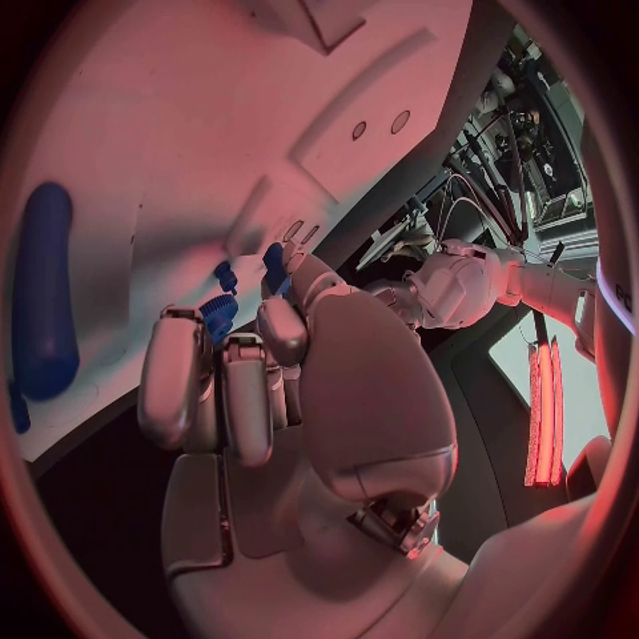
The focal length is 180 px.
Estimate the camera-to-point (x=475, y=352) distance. ~1.841 meters
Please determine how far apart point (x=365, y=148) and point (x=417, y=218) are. ~1.467 meters
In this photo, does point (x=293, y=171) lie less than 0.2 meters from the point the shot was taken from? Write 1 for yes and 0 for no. 1
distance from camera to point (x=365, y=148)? ~0.112 meters
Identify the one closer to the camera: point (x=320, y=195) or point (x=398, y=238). point (x=320, y=195)
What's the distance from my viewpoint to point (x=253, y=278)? ~0.191 meters
